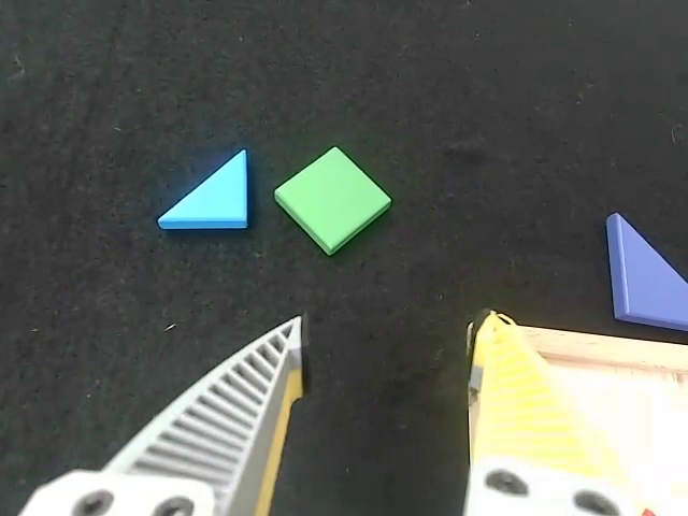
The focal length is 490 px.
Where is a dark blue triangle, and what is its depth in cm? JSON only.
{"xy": [647, 278], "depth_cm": 20.2}
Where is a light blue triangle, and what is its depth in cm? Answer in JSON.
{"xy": [211, 202], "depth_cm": 19.4}
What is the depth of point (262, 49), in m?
0.23
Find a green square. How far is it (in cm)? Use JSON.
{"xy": [332, 200], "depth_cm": 19.9}
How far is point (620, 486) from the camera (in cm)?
7.4
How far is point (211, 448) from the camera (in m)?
0.09
